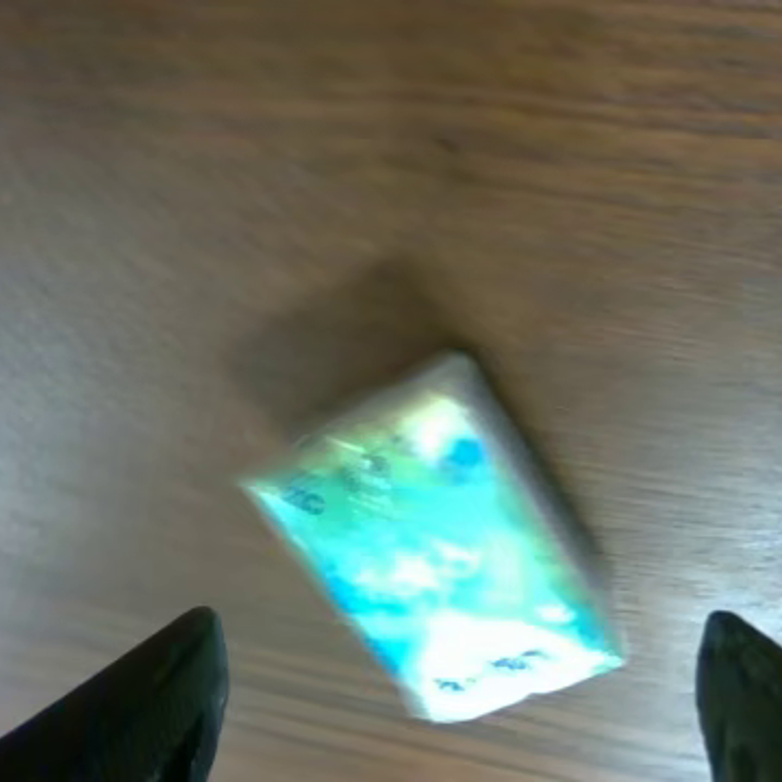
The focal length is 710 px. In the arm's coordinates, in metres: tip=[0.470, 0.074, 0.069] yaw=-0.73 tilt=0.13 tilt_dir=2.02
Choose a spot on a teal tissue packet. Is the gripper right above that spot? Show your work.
Teal tissue packet: pixel (413, 509)
Spot straight below the gripper: (492, 463)
Error right in the image ~ -0.016 m
Error up in the image ~ -0.010 m
Image right, in the arm's axes = (cos(yaw), sin(yaw)) = (cos(-0.73), sin(-0.73)) = (0.745, -0.667)
Image up, in the arm's axes = (-sin(yaw), cos(yaw)) = (0.667, 0.745)
Move = error right * image right + error up * image up = -0.016 * (0.745, -0.667) + (-0.010) * (0.667, 0.745) = (-0.019, 0.003) m
New position = tip + move = (0.470, 0.074) + (-0.019, 0.003) = (0.451, 0.077) m
Distance to move = sqrt((-0.019)**2 + 0.003**2) = 0.019 m
Lined up (within 0.02 m)? 0.019 < 0.02, so yes
